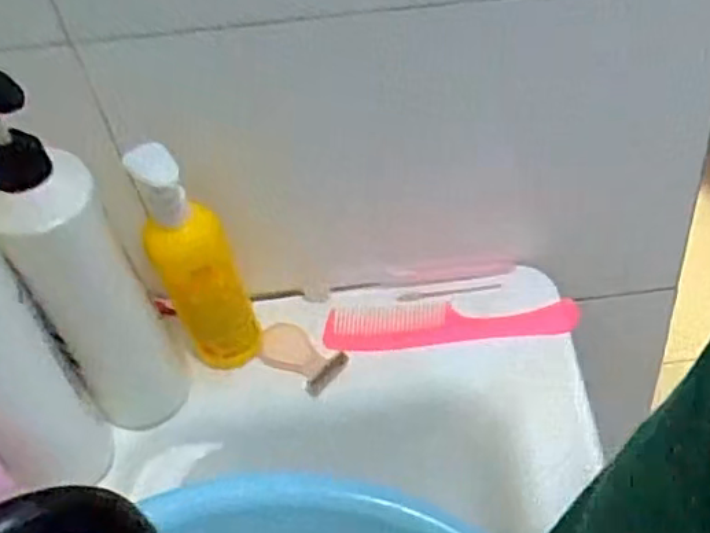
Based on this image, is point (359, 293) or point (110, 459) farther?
point (359, 293)

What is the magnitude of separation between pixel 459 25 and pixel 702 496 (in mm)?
374

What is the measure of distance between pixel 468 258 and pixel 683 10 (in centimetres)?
26.1

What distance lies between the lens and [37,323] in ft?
1.77

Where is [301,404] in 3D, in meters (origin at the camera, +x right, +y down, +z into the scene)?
(-0.041, 0.111, 0.623)

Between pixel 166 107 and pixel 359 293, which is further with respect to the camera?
pixel 359 293

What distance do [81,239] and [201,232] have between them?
0.271 ft

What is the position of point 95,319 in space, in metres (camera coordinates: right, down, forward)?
(-0.179, 0.038, 0.568)

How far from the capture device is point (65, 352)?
0.57 metres

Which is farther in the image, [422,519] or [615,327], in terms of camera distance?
[615,327]

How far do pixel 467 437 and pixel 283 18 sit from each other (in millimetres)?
328

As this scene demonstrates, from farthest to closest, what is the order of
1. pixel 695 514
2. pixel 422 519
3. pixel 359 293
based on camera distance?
1. pixel 359 293
2. pixel 422 519
3. pixel 695 514

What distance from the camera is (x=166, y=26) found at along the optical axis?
562mm

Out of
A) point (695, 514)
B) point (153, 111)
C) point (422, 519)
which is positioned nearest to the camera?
point (695, 514)

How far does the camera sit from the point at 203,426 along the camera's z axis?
2.096 ft

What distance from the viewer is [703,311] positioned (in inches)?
28.49

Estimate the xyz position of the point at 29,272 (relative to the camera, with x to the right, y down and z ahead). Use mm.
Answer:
(-204, 6, 525)

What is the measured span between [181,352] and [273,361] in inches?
2.88

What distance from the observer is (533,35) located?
1.859 feet

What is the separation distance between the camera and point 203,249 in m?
0.58

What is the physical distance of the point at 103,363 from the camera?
0.59 m

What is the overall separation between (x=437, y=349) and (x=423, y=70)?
0.722ft

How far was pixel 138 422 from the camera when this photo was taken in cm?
62.2
